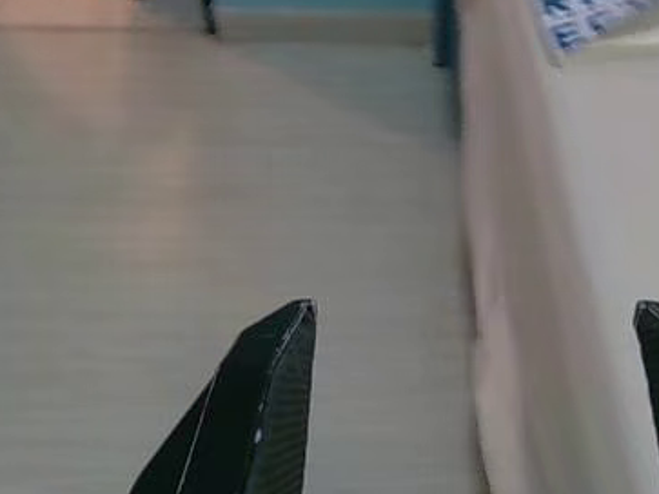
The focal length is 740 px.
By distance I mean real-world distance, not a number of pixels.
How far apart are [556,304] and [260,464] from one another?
461 millimetres

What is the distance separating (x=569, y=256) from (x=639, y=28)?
0.274 metres

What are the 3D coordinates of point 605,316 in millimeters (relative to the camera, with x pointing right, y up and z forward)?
(176, -45, 456)

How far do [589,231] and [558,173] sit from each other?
6.8 centimetres

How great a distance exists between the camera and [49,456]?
907 mm

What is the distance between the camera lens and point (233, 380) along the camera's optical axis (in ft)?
0.290

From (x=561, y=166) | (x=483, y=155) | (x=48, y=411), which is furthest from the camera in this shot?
(x=48, y=411)

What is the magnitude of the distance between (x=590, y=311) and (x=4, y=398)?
0.759 m

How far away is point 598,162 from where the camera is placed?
543 millimetres

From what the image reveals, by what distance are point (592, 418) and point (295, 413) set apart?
0.395 m

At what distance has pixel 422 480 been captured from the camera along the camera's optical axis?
0.864 metres

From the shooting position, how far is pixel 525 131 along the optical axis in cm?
61.7

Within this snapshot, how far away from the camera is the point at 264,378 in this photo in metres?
0.088

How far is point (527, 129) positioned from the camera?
24.21 inches

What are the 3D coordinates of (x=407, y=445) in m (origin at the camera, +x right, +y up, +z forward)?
(0.095, -0.238, 0.888)

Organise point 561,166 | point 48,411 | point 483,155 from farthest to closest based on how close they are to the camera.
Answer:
1. point 48,411
2. point 483,155
3. point 561,166

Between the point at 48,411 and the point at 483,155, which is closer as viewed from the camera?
the point at 483,155

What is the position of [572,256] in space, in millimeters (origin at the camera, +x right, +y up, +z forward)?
(170, -7, 500)

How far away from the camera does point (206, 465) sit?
3.08 inches

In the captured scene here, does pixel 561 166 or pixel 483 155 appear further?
pixel 483 155

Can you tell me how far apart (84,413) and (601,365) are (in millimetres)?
685

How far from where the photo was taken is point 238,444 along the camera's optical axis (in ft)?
0.263
